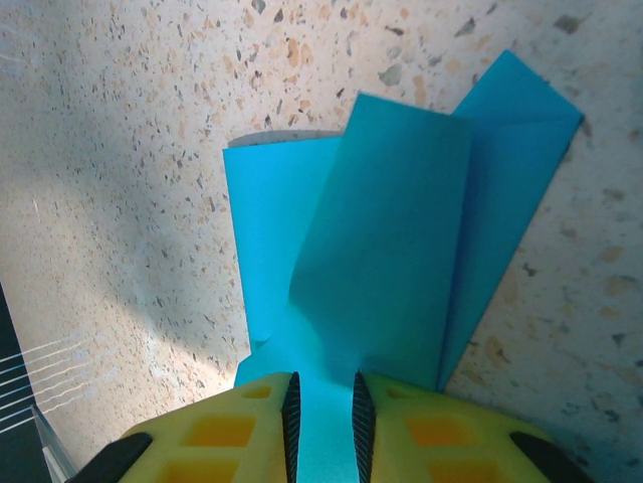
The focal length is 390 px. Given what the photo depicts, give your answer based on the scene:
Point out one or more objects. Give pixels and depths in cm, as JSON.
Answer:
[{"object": "layered paper", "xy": [403, 252], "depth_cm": 7.4}]

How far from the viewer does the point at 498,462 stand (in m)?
0.06

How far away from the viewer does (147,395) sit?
0.21 metres

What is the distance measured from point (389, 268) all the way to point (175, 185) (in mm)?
89

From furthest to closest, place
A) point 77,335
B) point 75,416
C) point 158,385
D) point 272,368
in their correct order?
point 75,416 → point 77,335 → point 158,385 → point 272,368

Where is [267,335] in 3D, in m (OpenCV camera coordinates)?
(-0.016, 0.025, 0.112)

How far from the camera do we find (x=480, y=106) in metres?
0.06

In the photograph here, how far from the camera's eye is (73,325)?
0.953ft

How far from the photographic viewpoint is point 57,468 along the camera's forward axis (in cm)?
54.1

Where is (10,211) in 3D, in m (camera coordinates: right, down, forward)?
(-0.293, -0.032, 0.365)

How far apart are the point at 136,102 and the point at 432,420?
13.8 centimetres

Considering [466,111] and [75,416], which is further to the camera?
[75,416]

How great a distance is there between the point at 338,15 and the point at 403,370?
2.80 inches

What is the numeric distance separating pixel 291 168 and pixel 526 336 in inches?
2.27

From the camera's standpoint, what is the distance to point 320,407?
10.1 cm

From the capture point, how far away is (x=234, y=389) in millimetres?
80

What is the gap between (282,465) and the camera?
72 mm

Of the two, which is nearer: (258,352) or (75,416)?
(258,352)
